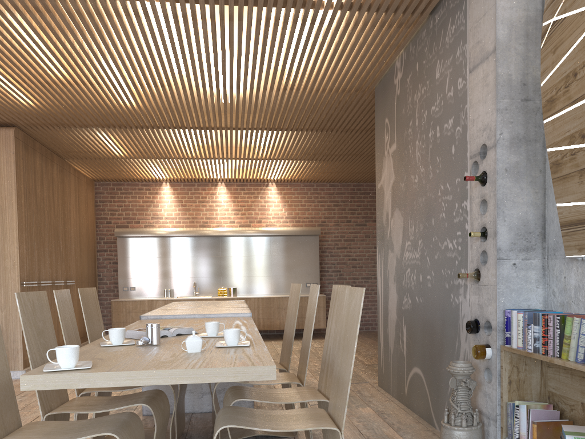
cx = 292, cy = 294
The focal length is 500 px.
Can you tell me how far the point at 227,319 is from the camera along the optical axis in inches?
171

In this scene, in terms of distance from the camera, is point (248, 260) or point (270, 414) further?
point (248, 260)

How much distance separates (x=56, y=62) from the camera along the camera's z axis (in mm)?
4683

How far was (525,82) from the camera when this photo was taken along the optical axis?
3023 millimetres

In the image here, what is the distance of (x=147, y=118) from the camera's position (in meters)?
6.34

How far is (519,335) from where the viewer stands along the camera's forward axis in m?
2.89

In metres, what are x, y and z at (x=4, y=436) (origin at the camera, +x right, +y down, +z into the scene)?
(-1.34, 0.66, 2.34)

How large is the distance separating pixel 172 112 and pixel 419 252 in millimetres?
3624

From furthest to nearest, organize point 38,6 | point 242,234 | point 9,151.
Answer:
point 242,234, point 9,151, point 38,6

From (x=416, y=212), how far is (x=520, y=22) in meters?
1.65

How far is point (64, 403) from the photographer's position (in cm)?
288

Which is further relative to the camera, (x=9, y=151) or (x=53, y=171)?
(x=53, y=171)

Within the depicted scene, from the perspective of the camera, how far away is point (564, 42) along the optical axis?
247 cm

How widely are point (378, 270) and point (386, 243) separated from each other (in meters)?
0.41

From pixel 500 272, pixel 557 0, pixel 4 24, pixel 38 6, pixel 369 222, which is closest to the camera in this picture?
pixel 557 0

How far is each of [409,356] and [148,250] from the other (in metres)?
6.90

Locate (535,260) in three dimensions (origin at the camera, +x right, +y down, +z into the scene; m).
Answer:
(1.49, -0.21, 3.07)

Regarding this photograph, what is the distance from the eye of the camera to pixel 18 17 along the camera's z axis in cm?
385

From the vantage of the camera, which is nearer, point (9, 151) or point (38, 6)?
point (38, 6)

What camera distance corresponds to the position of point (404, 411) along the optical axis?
456 centimetres

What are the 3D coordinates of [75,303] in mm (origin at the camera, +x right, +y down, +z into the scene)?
(-3775, 152, 8699)

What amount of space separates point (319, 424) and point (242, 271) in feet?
26.5

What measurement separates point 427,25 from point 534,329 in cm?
267
